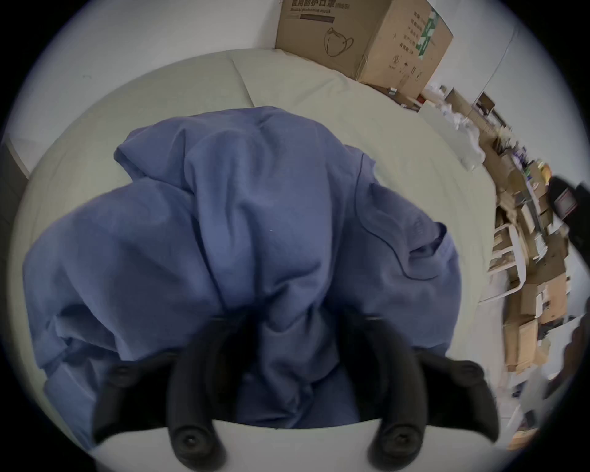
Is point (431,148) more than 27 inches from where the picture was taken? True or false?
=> False.
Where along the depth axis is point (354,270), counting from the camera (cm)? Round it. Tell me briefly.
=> The depth of point (354,270) is 13 centimetres.
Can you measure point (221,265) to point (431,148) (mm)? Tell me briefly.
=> The estimated distance from point (431,148) to point (221,265) is 451 millimetres.
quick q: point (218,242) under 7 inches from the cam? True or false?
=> True.
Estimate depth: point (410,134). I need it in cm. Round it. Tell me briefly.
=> From where the picture was taken, point (410,134) is about 28 centimetres away.
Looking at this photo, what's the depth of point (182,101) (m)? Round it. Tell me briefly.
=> From the lens, point (182,101) is about 0.19 metres away.
